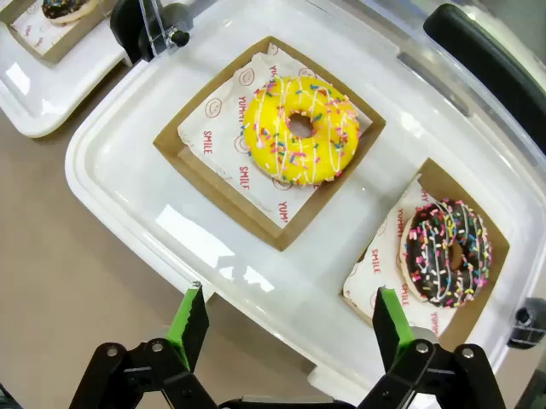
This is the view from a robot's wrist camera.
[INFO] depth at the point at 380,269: 0.24 meters
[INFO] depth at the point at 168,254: 0.22 meters
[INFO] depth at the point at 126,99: 0.24 meters
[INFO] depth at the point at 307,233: 0.25 meters
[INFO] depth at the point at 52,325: 0.22 meters
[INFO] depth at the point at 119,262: 0.23 meters
